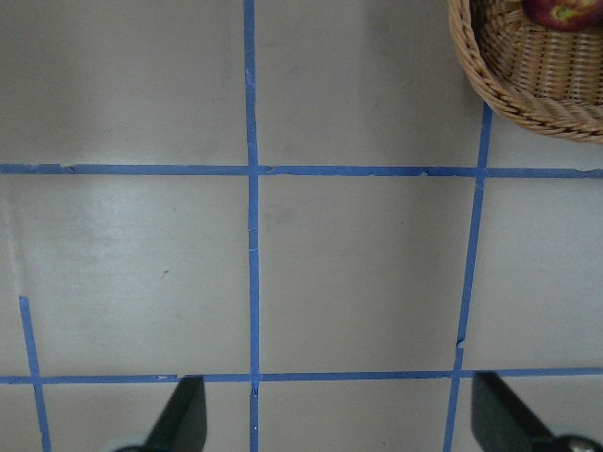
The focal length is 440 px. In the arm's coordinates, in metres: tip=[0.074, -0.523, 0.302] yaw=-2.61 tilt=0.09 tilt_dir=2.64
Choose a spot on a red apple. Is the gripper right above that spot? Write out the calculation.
Red apple: pixel (556, 14)
Going straight down, the gripper lands at: (301, 226)
Gap right in the image ≈ 0.224 m
Gap up in the image ≈ 0.190 m
Image right, in the arm's axes = (cos(yaw), sin(yaw)) = (cos(-2.61), sin(-2.61)) = (-0.862, -0.507)
Image up, in the arm's axes = (-sin(yaw), cos(yaw)) = (0.507, -0.862)
Move = gap right · image right + gap up · image up = 0.224 · (-0.862, -0.507) + 0.190 · (0.507, -0.862) = (-0.097, -0.277) m
Goal = tip + move = (0.074, -0.523) + (-0.097, -0.277) = (-0.023, -0.800) m
Length of the move = √((-0.097)² + (-0.277)²) = 0.293 m
Lined up (within 0.02 m)? 0.293 ≥ 0.02, so no
